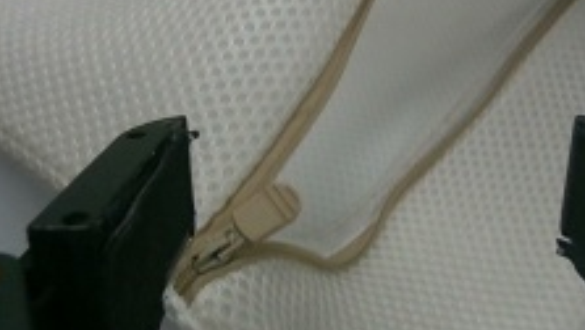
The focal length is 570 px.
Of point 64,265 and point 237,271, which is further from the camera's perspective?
point 237,271

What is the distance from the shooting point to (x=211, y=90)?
6.45 inches

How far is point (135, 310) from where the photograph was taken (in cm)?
7.7

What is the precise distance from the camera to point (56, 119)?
17.5cm

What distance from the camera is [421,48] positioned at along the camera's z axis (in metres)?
0.243

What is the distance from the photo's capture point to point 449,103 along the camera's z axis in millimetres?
224

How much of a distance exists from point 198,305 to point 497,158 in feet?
0.409

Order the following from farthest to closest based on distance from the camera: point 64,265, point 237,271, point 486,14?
1. point 486,14
2. point 237,271
3. point 64,265

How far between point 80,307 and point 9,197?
13.4 centimetres

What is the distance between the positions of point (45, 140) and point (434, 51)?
0.517ft

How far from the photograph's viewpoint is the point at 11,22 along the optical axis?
201mm

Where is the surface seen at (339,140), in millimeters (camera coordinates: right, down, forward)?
(18, -9, 210)

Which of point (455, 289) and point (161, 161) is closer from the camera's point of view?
point (161, 161)

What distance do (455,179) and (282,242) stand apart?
6.9 centimetres

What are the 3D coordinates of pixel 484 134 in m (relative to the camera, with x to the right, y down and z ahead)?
(0.073, -0.012, 0.213)

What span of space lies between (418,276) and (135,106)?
0.101 meters

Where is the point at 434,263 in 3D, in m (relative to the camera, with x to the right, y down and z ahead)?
(0.046, 0.031, 0.184)

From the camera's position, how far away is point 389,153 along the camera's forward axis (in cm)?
21.0

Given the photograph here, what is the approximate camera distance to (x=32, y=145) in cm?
17.4

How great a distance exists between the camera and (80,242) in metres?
0.067

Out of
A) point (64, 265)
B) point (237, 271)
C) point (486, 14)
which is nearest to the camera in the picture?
point (64, 265)

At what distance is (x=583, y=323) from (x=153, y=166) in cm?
15.0
